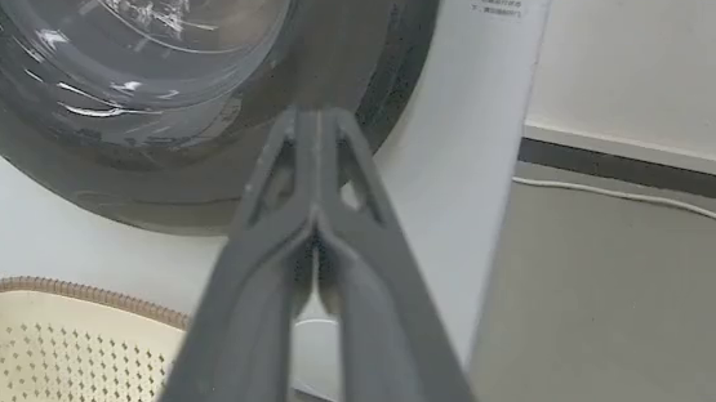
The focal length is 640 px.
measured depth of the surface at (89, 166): 20.2 inches
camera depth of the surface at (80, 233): 24.8 inches
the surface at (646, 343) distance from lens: 31.3 inches
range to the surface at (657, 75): 36.5 inches
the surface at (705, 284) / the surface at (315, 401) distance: 21.2 inches
